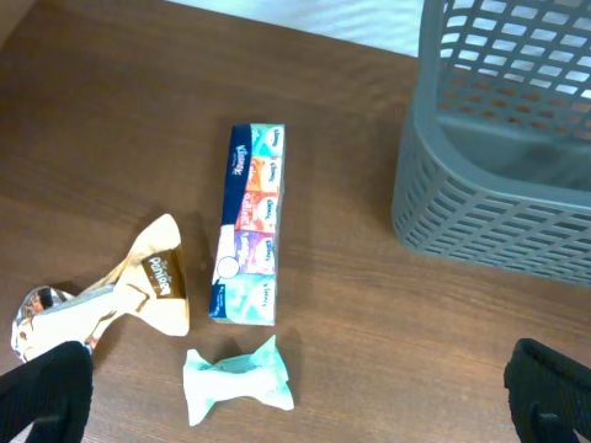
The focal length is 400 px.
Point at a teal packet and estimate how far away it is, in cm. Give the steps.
Location: (245, 375)
Endpoints: (183, 388), (285, 372)
Span in the image = sqrt((285 - 183)^2 + (388 - 372)^2) = 103 px
Real span ≈ 11.4 cm
Distance from the camera = focal length * real span / span in the image = 400 * 11.4 / 103 = 44.3 cm
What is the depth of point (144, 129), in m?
0.601
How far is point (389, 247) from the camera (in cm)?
55.7
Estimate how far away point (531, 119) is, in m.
0.587
